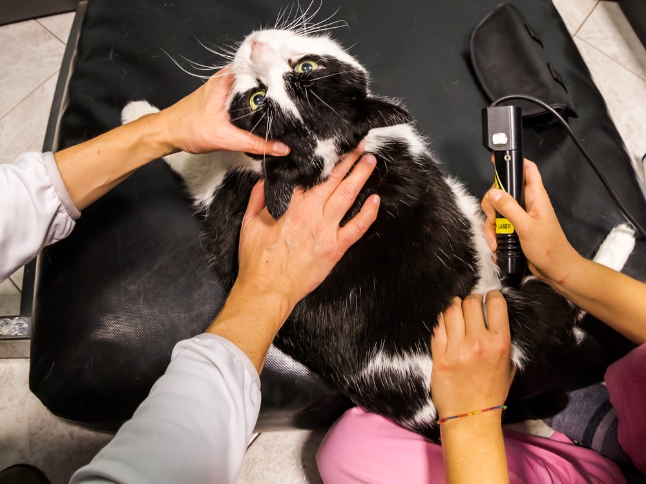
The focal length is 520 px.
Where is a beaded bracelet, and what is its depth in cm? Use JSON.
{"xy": [472, 413], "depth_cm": 47.2}
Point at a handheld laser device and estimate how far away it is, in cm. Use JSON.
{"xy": [506, 181], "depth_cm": 49.6}
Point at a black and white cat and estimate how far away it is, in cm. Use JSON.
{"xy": [394, 249], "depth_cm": 51.0}
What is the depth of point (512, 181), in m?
0.495
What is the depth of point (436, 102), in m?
0.622
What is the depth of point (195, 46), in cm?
65.6
